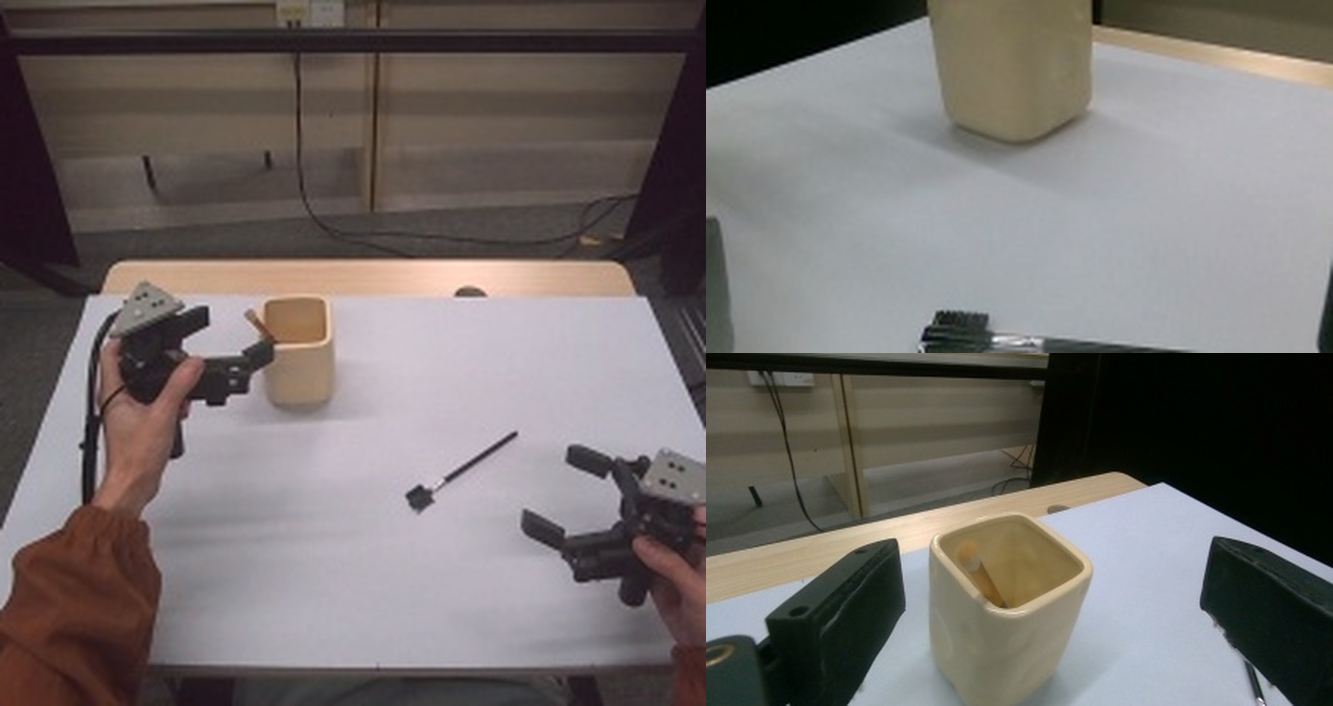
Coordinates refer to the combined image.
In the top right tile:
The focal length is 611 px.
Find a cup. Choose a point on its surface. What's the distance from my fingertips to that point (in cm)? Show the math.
Where the fingertips would meet: at (1015, 233), depth ≈ 11.2 cm
Cup: at (1012, 38), depth ≈ 34.7 cm
Ahead = object depth − fingertip depth = 34.7 − 11.2 = 23.5 cm
Right of the fingertips ≈ 1.7 cm
Down from the fingertips ≈ -9.8 cm
Total distance = √(ahead² + right² + down²) = √(23.5² + 1.7² + (-9.8)²) = 25.5 cm
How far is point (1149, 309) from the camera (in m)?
0.248
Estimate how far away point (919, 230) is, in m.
0.320
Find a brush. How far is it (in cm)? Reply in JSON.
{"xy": [1119, 351], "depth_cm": 22.6}
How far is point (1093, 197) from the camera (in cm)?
32.5
